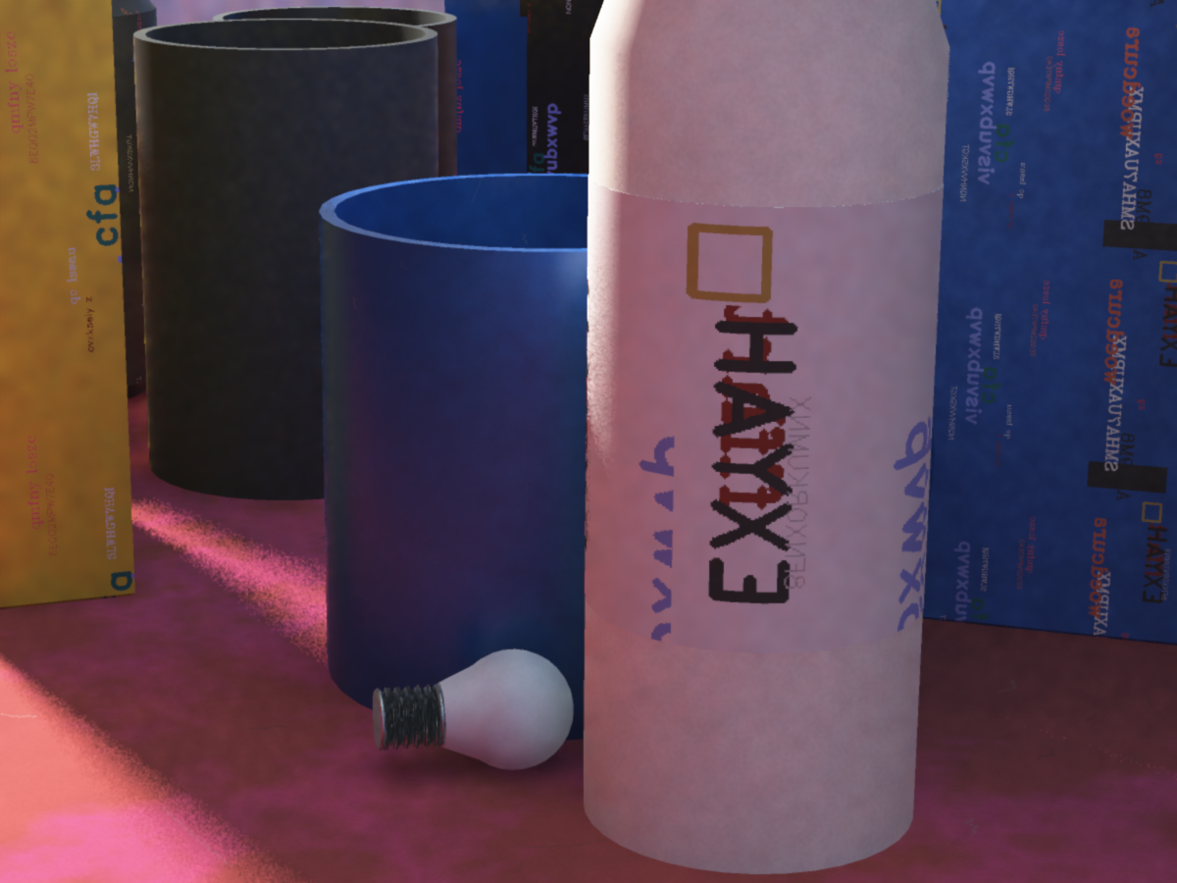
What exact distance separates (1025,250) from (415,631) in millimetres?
154

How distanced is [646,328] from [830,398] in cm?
3.2

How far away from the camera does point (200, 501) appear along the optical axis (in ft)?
2.087

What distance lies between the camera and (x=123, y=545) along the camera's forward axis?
0.559 meters

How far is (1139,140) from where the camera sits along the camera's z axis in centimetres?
51.3

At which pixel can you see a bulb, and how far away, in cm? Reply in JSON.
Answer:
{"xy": [483, 711], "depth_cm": 45.7}

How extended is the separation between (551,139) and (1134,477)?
10.80 inches

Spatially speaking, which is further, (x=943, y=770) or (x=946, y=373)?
(x=946, y=373)

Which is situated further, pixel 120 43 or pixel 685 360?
pixel 120 43

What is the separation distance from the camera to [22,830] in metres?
0.440

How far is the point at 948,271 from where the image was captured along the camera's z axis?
1.745 ft

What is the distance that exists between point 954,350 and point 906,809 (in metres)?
0.129

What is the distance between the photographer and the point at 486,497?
47.1 cm

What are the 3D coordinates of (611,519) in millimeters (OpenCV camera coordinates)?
(4, 13, 423)

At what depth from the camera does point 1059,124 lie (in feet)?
1.697

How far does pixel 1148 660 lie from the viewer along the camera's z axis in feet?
1.736

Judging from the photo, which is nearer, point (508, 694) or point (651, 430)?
point (651, 430)

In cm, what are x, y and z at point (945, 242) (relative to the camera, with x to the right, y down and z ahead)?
(7.6, -4.2, 53.0)
